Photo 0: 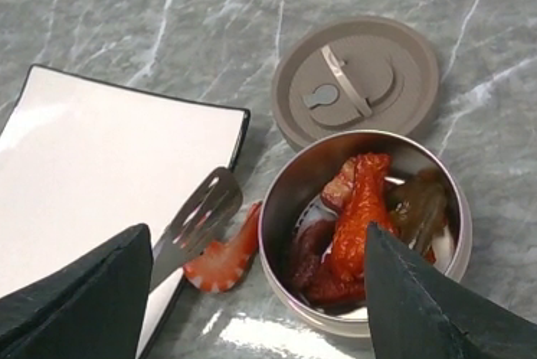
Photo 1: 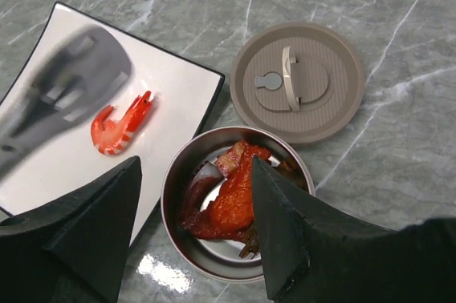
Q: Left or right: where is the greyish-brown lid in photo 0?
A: Right.
